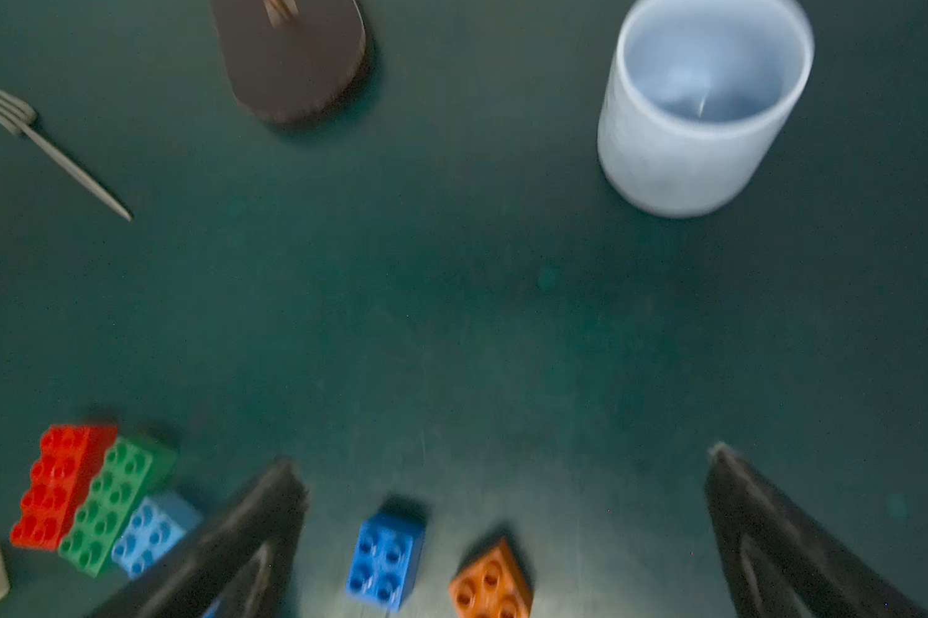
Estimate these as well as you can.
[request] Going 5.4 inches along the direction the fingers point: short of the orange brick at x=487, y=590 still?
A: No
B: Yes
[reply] A
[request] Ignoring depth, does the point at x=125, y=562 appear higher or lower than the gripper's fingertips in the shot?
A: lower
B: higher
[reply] A
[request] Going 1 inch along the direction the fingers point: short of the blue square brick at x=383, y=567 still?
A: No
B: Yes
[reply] B
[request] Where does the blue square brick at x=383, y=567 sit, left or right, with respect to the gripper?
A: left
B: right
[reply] A
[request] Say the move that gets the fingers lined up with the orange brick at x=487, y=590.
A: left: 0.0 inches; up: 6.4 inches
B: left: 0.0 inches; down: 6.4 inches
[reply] B
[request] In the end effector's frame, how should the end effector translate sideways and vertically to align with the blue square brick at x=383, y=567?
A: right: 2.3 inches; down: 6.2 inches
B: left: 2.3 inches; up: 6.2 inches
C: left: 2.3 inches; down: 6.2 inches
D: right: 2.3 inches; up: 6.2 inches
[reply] C
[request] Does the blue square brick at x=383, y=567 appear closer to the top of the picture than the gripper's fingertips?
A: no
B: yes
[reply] A
